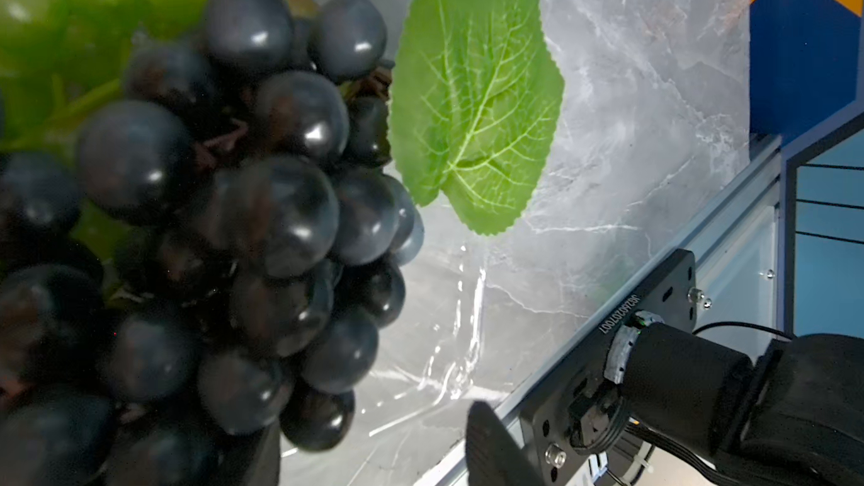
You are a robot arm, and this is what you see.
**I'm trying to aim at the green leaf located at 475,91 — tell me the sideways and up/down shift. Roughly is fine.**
right: 3cm, up: 6cm

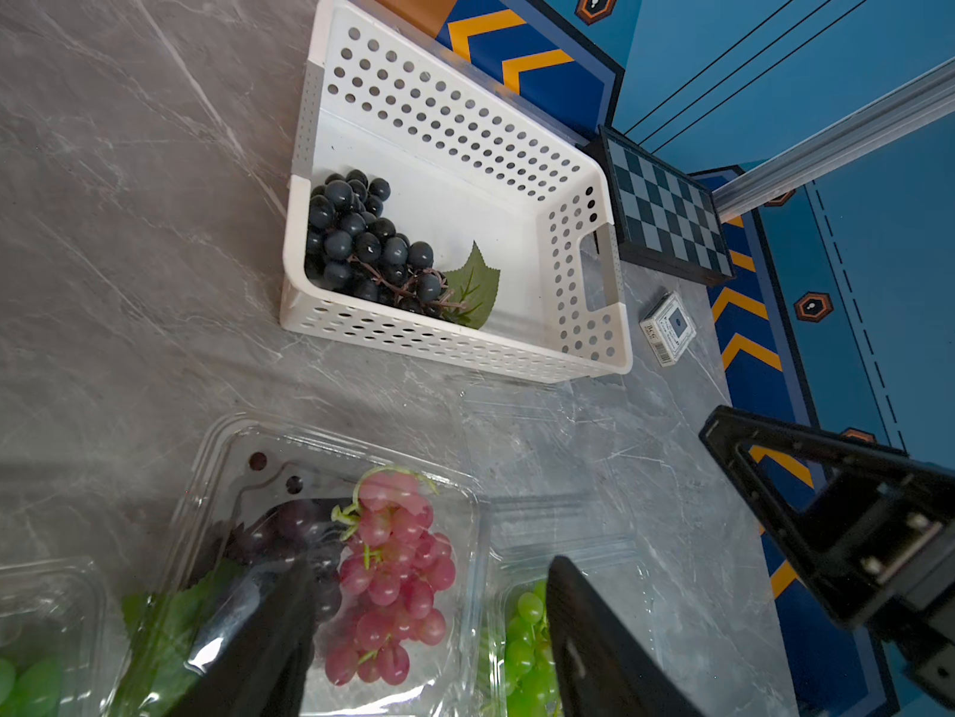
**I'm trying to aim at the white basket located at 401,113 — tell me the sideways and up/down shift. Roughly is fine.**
left: 3cm, up: 10cm

